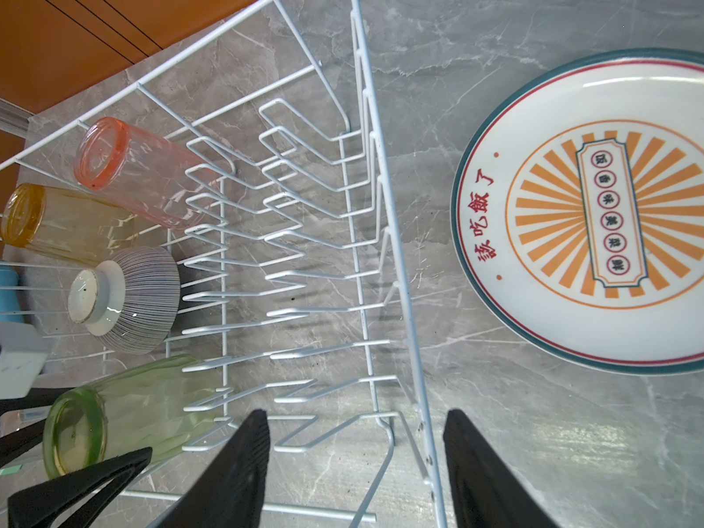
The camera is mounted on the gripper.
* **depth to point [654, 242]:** 17cm
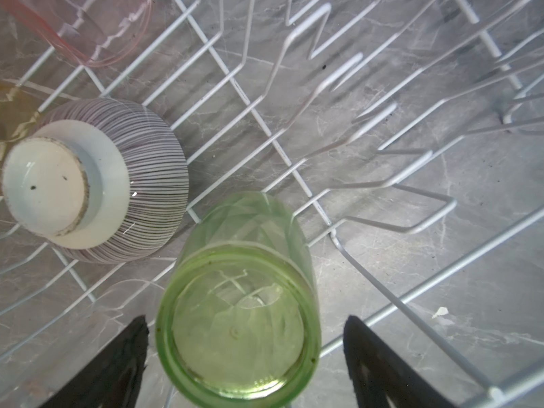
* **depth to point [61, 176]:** 11cm
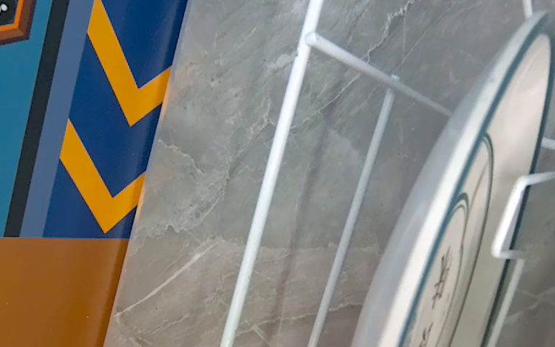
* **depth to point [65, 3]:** 34cm
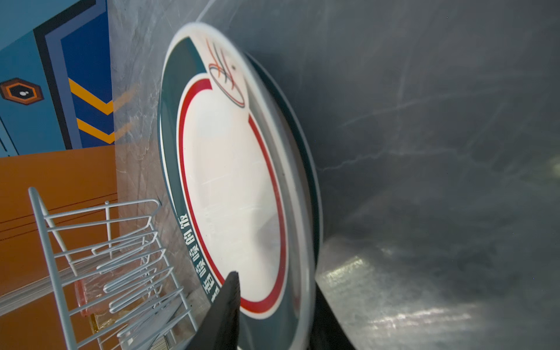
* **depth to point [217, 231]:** 17cm
